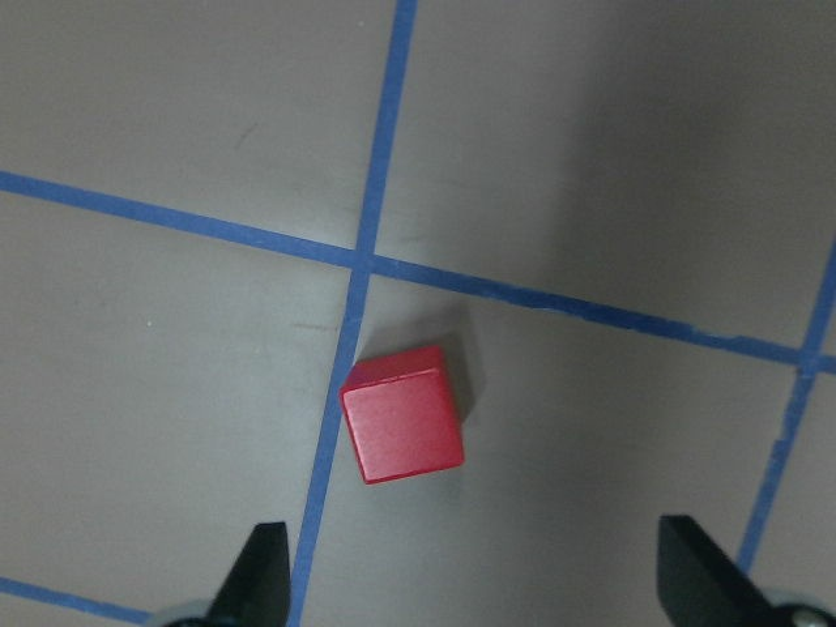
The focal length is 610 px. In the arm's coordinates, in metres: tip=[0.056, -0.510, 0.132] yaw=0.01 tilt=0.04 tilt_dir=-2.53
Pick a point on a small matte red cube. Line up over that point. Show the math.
Small matte red cube: pixel (396, 397)
Where the gripper would land: (457, 380)
Gap right in the picture ≈ -0.029 m
Gap up in the picture ≈ 0.004 m
Picture right, in the arm's axes = (cos(yaw), sin(yaw)) = (cos(0.01), sin(0.01)) = (1.000, 0.010)
Picture up, in the arm's axes = (-sin(yaw), cos(yaw)) = (-0.010, 1.000)
Move = gap right * picture right + gap up * picture up = -0.029 * (1.000, 0.010) + 0.004 * (-0.010, 1.000) = (-0.029, 0.004) m
Goal = tip + move = (0.056, -0.510) + (-0.029, 0.004) = (0.027, -0.506) m
Distance to move = sqrt((-0.029)^2 + 0.004^2) = 0.029 m
Already lined up (within 0.02 m)? 0.029 >= 0.02, so no
